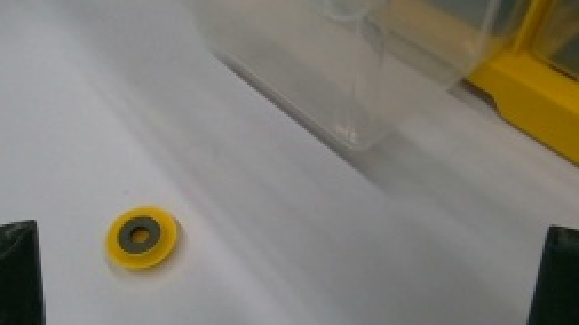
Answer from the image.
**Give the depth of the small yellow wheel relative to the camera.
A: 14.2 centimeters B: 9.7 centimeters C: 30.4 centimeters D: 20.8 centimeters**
D

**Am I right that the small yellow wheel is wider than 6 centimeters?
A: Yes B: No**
B

